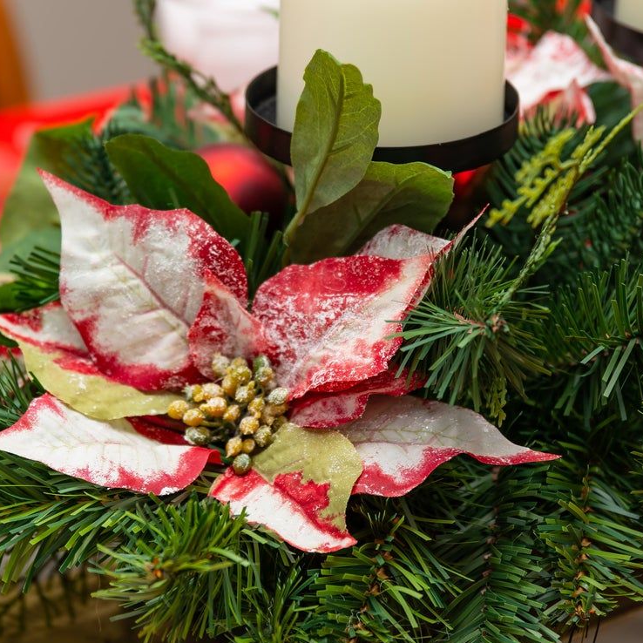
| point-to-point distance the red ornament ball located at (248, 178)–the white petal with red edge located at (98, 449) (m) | 0.17 |
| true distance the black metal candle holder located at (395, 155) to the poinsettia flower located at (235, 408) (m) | 0.10 |
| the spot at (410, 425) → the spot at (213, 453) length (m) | 0.07 |
